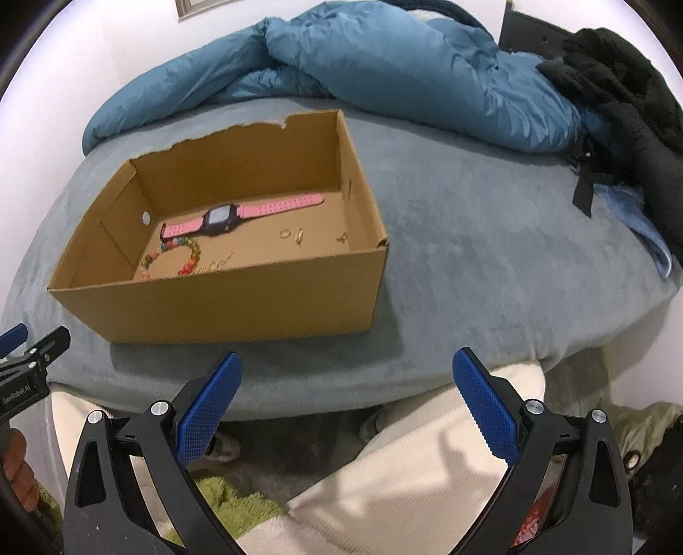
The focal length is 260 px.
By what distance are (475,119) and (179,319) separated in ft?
1.655

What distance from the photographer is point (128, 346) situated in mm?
207

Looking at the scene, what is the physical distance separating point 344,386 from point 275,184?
0.853ft

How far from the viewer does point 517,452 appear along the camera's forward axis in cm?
5.1

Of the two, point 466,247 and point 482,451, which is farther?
point 466,247

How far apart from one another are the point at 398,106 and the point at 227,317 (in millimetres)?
473

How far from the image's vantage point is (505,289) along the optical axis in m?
0.238

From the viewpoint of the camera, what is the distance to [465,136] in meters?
0.435

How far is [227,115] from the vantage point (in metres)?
0.532

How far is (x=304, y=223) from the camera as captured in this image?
0.301 meters

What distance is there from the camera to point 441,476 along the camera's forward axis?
0.163 metres

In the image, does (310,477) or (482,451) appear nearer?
(482,451)

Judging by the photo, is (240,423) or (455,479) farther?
(240,423)

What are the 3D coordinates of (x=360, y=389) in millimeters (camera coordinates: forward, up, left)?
(203, -89, -10)

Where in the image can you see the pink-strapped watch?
(240, 216)

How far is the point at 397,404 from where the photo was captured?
0.288 meters

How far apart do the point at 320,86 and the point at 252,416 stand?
0.691 m

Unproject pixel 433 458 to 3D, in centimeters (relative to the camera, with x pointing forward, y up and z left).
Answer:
(17.9, -15.2, -7.2)
